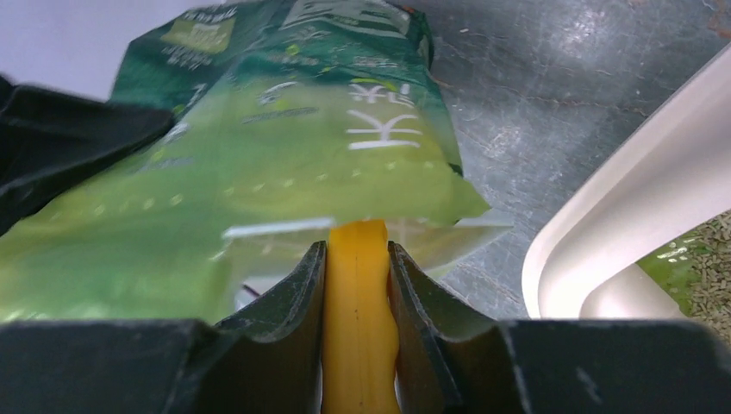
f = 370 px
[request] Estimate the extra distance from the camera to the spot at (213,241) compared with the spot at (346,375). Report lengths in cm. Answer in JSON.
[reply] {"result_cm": 4.2}
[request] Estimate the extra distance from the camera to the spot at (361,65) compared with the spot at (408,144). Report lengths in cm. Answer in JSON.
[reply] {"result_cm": 3.3}
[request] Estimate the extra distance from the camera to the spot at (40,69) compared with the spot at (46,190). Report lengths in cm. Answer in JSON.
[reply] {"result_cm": 29.4}
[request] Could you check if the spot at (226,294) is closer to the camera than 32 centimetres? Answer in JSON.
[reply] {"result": true}
